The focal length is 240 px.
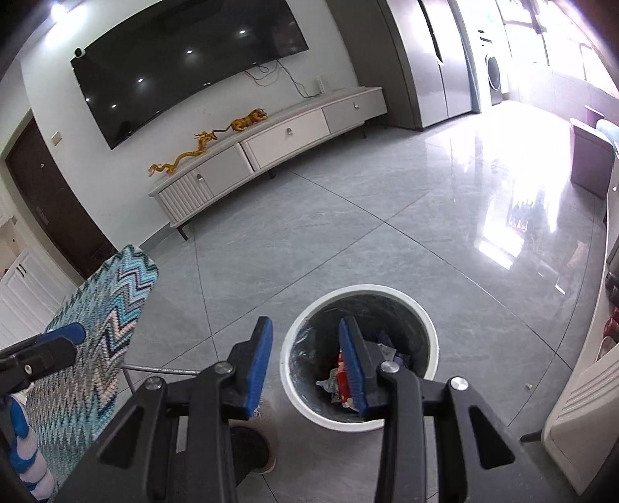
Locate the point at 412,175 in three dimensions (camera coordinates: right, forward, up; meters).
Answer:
(0.540, 1.070, 0.433)

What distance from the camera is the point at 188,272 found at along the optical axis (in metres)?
1.133

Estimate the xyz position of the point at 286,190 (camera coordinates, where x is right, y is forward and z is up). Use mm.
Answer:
(-116, 1373, 415)

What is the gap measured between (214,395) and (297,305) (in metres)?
0.705

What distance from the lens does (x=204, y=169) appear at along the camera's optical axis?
1.242m

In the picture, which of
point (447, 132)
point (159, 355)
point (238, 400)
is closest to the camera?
point (238, 400)

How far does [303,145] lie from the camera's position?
145.0 cm

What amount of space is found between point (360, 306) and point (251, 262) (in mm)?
680

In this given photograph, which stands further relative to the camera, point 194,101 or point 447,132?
point 447,132

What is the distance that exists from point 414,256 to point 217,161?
3.882 feet

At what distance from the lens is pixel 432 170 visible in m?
1.050

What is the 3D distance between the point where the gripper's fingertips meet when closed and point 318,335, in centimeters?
31.2

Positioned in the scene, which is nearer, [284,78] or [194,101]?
[194,101]

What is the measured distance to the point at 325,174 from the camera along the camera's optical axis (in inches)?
53.72

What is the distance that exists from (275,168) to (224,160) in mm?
509

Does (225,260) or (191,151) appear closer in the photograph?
(225,260)

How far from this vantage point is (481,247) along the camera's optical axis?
2.116 feet

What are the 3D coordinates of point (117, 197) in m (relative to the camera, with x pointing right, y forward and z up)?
(-1.344, 1.246, 0.445)

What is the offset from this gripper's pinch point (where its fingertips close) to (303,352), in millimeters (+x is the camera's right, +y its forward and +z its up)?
(-7, 263, -123)

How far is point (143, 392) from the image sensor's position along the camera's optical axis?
5.6 centimetres

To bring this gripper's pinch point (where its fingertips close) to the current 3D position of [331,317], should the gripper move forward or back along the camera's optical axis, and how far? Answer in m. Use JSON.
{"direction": "forward", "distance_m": 0.296}

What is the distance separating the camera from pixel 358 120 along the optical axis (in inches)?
59.04

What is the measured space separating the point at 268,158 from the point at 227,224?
0.500m

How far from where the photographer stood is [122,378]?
0.744m

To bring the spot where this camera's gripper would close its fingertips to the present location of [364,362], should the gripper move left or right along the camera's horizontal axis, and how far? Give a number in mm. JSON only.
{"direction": "right", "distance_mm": 20}

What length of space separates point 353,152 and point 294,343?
1456 mm

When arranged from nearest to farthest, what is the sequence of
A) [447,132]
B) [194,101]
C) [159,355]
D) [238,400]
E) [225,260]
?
[238,400]
[159,355]
[225,260]
[194,101]
[447,132]
